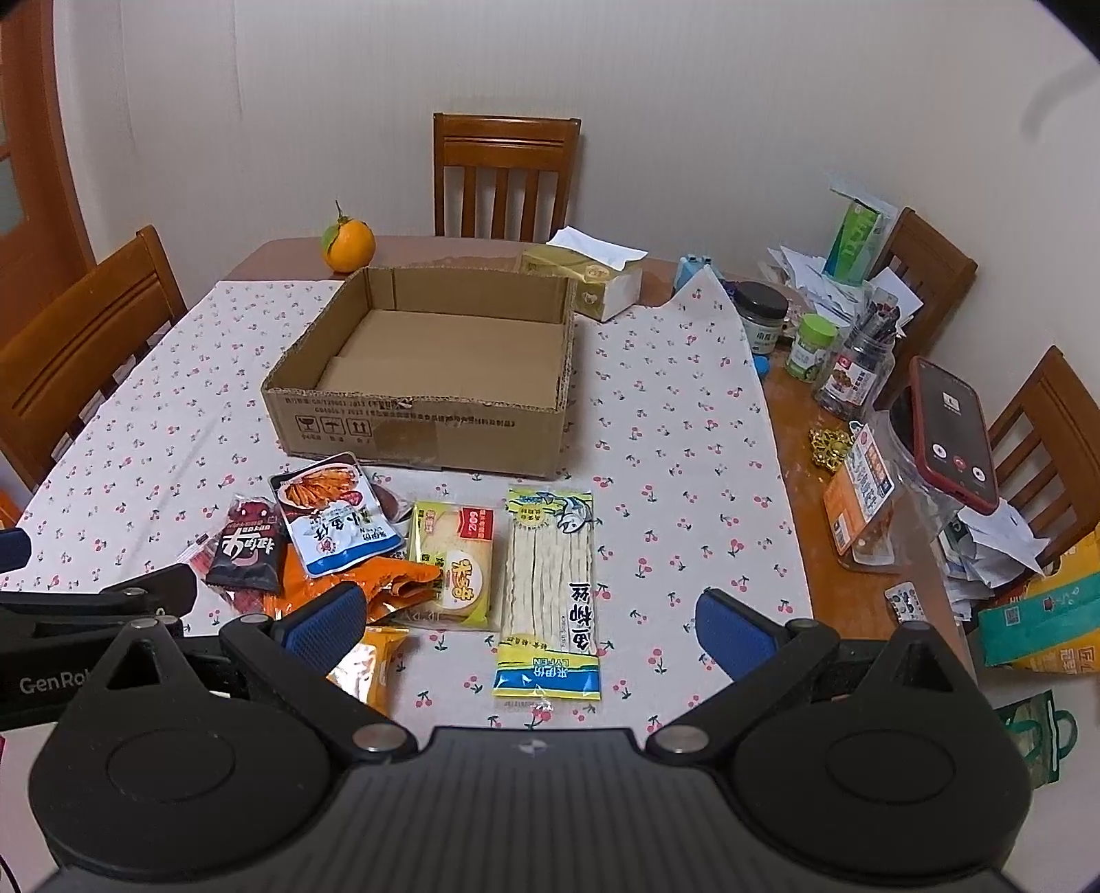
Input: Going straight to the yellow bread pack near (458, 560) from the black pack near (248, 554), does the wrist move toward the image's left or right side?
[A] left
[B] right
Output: B
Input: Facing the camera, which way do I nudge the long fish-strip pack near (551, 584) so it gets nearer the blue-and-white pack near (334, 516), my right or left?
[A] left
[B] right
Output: B
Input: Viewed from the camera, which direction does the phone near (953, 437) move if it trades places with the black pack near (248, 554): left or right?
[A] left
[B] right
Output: A
